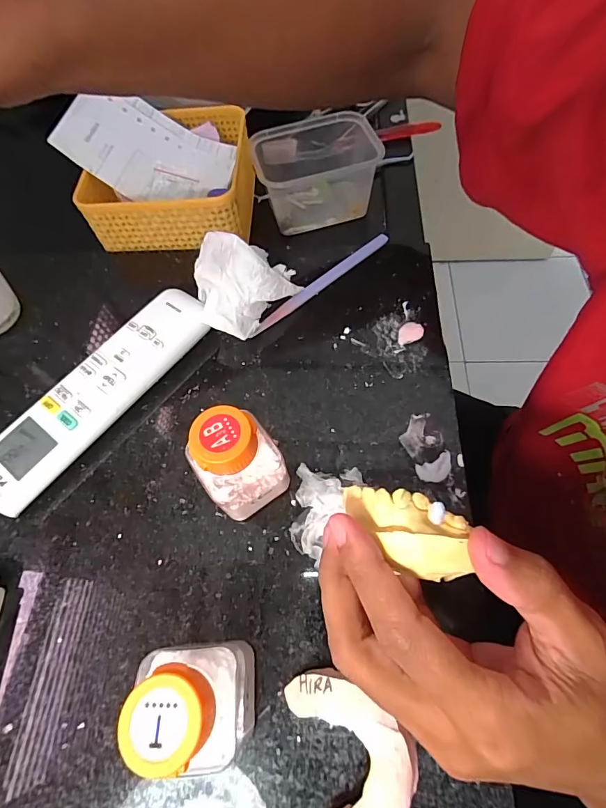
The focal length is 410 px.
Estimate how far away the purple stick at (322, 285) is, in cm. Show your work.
Edges: (254, 332), (387, 236)
Actual span ≈ 12.7 cm
Span in pixels = sqrt((387 - 254)^2 + (332 - 236)^2) = 164 px
Depth = focal length * actual span / span in pixels = 410 * 12.7 / 164 = 31.8 cm
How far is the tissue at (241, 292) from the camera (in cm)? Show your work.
Edges: (204, 235), (302, 288)
Actual span ≈ 7.7 cm
Span in pixels = sqrt((302 - 204)^2 + (288 - 235)^2) = 111 px
Depth = focal length * actual span / span in pixels = 410 * 7.7 / 111 = 28.4 cm
